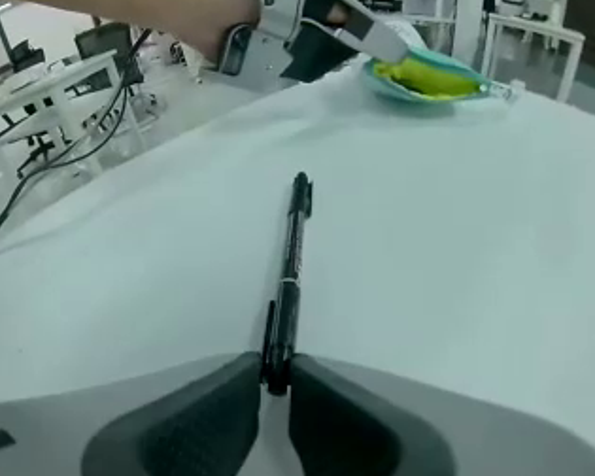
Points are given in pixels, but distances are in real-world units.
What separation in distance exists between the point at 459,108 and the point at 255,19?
0.244 meters

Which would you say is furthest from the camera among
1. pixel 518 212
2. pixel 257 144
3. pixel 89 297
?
pixel 257 144

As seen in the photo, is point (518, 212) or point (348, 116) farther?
point (348, 116)

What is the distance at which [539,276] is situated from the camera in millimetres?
144

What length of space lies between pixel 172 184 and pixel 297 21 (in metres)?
0.157

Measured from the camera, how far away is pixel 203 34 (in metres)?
0.186

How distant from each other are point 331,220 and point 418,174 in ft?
0.280

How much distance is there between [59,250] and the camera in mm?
173

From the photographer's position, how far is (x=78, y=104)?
1193mm

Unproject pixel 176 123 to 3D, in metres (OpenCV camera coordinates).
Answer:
(-1.123, -1.066, 2.415)

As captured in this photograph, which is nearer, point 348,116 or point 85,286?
point 85,286

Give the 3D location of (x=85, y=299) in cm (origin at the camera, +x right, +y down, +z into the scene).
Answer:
(-12.7, 3.9, 14.7)

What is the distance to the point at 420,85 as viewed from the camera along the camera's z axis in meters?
0.274

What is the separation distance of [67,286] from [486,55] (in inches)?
119.51

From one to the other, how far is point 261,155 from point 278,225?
85mm

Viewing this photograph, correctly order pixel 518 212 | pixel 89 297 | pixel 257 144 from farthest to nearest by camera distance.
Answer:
pixel 257 144 > pixel 518 212 > pixel 89 297

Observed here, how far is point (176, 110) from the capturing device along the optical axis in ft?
8.812

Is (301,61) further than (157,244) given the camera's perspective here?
Yes

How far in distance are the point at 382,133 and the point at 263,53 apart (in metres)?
0.128

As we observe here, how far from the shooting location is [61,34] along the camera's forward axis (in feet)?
11.676

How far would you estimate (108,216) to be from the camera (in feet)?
0.639

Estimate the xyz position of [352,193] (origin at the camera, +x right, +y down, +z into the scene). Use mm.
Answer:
(39, -31, 199)

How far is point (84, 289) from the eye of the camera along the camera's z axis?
0.152 meters
